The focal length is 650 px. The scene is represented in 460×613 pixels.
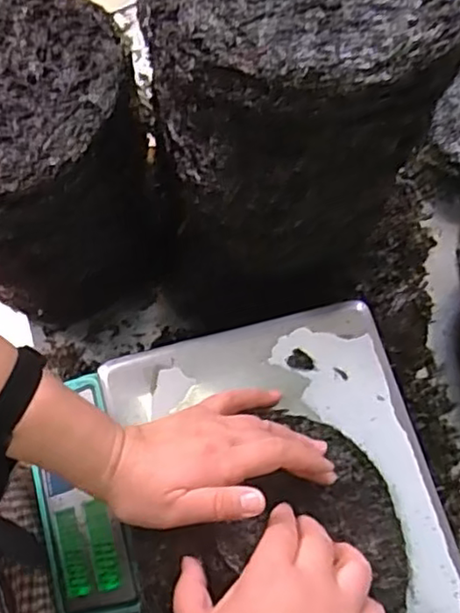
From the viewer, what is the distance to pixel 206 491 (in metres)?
0.42

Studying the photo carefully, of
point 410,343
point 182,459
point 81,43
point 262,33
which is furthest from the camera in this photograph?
point 410,343

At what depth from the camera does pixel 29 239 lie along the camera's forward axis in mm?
491

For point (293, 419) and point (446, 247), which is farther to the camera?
point (446, 247)

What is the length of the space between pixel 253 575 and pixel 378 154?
287mm

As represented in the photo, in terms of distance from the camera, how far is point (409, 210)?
31.55 inches

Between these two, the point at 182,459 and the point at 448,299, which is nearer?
the point at 182,459

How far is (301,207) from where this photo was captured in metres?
0.49

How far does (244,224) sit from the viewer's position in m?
0.52

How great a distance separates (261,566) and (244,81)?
0.938 feet

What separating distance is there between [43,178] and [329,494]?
1.018ft

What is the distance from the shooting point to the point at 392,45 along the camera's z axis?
0.38m

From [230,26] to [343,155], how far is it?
11.1 cm

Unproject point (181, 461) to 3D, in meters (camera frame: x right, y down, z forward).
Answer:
(-0.033, 0.105, 0.436)

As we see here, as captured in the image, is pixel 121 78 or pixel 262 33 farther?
pixel 121 78

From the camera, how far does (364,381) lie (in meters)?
0.54

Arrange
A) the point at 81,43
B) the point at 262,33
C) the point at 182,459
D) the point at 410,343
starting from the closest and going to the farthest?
the point at 262,33 < the point at 182,459 < the point at 81,43 < the point at 410,343

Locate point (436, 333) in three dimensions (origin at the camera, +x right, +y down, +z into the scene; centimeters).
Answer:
(22.9, 3.2, 76.3)

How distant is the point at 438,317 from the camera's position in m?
0.77

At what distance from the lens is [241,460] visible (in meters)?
0.45

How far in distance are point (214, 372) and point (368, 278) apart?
295 millimetres

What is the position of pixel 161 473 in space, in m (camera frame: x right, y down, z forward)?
(-0.046, 0.112, 0.429)

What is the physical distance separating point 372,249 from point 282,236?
27.2 centimetres
